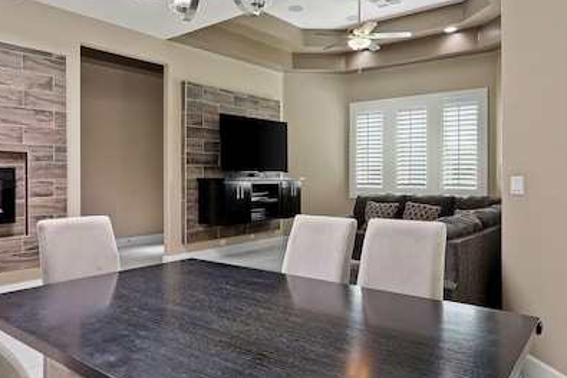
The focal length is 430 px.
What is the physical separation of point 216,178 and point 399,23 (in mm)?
3644

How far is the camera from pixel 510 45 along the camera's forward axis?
2694 millimetres

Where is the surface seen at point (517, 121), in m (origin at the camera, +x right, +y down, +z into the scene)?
(1.43, -0.42, 2.64)

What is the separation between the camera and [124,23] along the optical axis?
495 centimetres

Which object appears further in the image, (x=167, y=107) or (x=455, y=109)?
(x=455, y=109)

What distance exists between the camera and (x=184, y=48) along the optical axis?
585 cm

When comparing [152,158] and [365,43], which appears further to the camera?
[152,158]

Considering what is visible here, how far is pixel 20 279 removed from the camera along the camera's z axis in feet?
14.1

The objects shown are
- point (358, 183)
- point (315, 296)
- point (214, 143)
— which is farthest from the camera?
point (358, 183)

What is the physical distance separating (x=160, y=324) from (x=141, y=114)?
6073 millimetres

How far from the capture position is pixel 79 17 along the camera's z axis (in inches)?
183

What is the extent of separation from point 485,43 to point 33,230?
20.6 ft

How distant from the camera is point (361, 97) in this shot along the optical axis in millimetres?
7852

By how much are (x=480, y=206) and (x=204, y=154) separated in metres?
3.93

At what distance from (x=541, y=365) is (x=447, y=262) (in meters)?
0.76

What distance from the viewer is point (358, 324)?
1371 millimetres

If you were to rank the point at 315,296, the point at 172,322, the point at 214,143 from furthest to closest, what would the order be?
the point at 214,143, the point at 315,296, the point at 172,322

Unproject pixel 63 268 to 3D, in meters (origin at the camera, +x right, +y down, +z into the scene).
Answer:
(-1.11, 0.40, 2.16)

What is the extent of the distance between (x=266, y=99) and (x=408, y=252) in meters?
5.58

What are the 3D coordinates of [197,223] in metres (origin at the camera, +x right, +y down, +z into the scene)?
(-1.22, 0.48, 6.05)

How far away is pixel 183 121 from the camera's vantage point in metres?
5.85

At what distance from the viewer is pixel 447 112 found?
686 cm

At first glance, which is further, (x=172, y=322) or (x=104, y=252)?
(x=104, y=252)
